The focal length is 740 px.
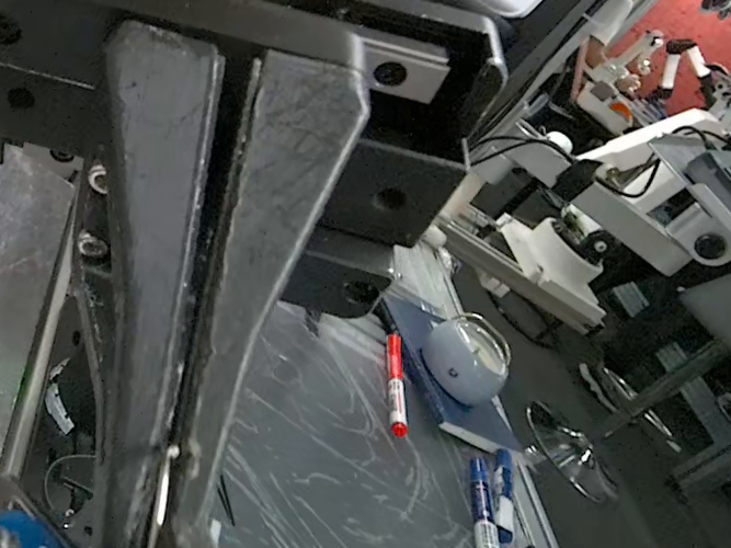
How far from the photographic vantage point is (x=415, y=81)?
0.499ft

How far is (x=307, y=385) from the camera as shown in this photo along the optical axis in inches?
30.82

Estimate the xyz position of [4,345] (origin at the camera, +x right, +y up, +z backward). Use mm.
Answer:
(-269, -57, -525)

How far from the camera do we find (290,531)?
2.097 ft

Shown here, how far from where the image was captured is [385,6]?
0.473 feet

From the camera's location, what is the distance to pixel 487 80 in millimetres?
157

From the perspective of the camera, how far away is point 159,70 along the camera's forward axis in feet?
0.379

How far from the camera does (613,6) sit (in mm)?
728

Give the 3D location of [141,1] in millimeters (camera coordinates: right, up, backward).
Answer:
(-37, 44, -119)

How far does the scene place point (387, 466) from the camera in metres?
0.794

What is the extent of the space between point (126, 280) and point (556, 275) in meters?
1.340

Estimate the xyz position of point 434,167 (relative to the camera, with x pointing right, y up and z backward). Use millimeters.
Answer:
(13, 22, -170)

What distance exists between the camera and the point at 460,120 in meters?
0.165
